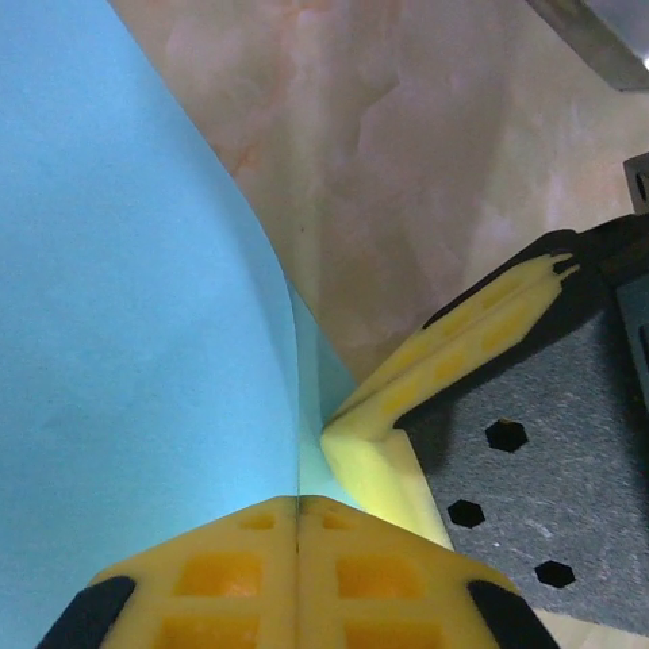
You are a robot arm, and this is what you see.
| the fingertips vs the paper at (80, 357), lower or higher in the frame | Lower. |
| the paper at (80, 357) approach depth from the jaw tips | 1.6 cm. |
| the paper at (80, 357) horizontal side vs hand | Left. |
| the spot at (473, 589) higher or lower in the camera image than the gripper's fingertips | Lower. |
